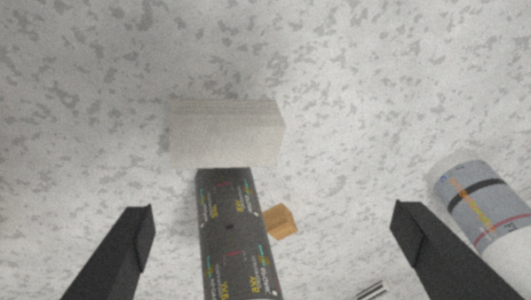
1. How far does the camera sit from the block at (225,132)?
23.8 cm
2. Please estimate how far the block at (225,132) lies from the bottle at (508,234).
25.6 cm
3. Could you estimate how far the bottle at (508,234) is from the camera?
30.4 cm
4. Do you think point (130,21) or the screwdriver at (368,295) is closer to the camera?
point (130,21)
5. How far into the scene is the can at (235,255), counting from the camera?
22.8 cm
6. Does point (396,12) or point (518,223) sit farther from the camera?
point (518,223)
7. Camera distance of point (304,100)?
27.7 cm
8. Identify whichever of point (197,170) and point (401,254) lies farther from the camera.
point (401,254)
